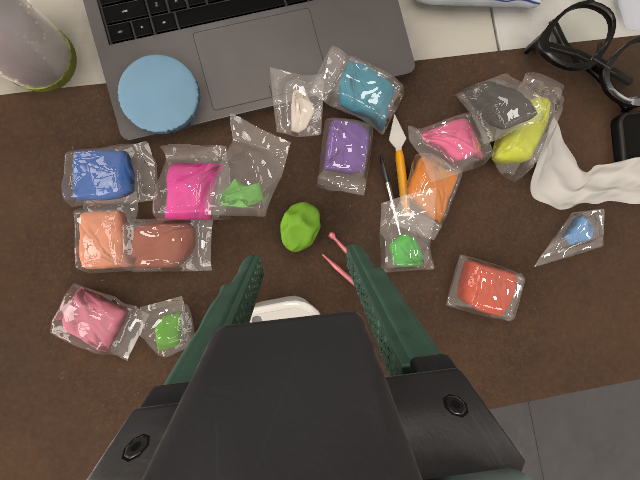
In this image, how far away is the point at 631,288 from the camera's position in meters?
0.268

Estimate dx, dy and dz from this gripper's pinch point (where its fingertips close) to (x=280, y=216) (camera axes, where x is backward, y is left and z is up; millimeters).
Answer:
(-79, 31, 39)

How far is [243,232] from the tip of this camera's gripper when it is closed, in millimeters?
106

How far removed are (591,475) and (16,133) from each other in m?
2.119

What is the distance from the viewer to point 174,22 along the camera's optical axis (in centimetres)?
23.1

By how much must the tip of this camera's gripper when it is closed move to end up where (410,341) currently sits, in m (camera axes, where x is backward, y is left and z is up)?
(0.088, -0.042, -0.020)

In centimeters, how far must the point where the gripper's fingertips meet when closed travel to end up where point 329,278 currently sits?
8.9

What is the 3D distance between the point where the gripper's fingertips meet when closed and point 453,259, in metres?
0.181

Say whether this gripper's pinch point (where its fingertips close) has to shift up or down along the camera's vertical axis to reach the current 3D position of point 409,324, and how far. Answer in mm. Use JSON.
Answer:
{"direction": "down", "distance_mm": 17}

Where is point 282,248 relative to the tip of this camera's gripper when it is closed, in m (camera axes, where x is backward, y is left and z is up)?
(-0.079, 0.029, 0.006)

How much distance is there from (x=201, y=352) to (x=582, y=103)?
429 millimetres

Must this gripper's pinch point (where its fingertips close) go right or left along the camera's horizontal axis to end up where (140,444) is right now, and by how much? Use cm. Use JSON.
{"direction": "left", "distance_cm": 2.6}

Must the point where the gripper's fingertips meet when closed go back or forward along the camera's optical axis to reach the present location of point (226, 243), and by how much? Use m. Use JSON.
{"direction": "forward", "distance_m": 0.076}

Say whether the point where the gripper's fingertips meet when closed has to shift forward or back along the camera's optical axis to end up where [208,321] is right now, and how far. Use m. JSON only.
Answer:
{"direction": "back", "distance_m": 0.068}

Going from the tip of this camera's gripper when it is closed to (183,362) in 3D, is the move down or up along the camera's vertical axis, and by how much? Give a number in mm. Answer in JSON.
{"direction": "down", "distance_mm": 27}

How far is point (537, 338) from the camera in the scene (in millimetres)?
263

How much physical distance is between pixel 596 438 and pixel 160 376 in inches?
71.84

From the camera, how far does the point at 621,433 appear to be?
108.1 cm

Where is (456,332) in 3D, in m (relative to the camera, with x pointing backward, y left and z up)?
(-0.257, -0.150, -0.102)

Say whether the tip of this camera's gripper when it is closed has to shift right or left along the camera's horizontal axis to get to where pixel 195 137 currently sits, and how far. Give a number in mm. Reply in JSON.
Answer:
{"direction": "left", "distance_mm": 117}
